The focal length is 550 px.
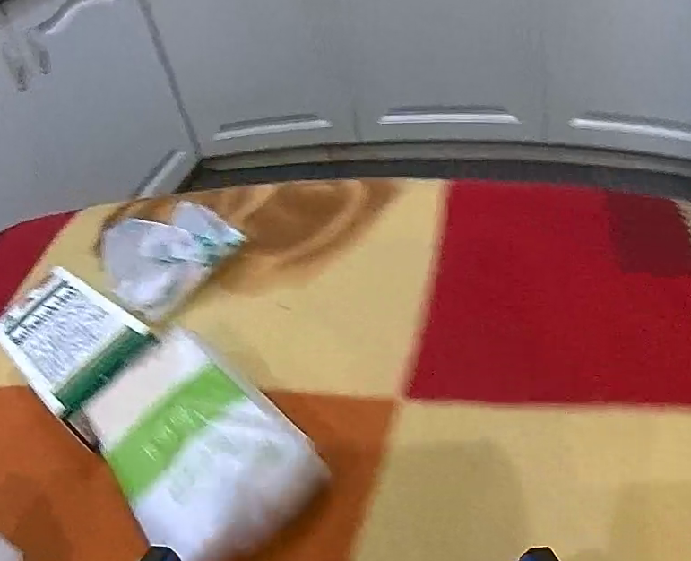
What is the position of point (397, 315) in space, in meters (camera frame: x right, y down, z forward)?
(0.021, 0.014, 0.228)

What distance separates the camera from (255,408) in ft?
0.55

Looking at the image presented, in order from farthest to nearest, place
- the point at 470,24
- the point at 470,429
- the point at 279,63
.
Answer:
the point at 279,63, the point at 470,24, the point at 470,429

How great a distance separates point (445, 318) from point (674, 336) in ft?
0.31

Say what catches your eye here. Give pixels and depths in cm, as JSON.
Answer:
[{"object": "worktop", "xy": [560, 496], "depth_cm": 15.3}]

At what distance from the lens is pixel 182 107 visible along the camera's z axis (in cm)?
143.3

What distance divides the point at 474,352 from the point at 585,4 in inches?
45.16

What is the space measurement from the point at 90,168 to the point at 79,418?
1057mm

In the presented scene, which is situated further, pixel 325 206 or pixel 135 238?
pixel 325 206

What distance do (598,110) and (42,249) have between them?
122.4 centimetres

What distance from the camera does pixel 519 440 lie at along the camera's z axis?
0.561ft

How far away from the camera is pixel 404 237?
0.878 feet

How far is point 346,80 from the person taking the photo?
130.3cm

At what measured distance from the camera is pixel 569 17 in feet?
3.46

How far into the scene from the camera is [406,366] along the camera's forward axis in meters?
0.20

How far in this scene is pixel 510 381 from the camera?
0.19 m

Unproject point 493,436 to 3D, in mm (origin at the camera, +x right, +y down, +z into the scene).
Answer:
(50, 51, 174)

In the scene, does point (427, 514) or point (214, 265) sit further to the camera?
point (214, 265)
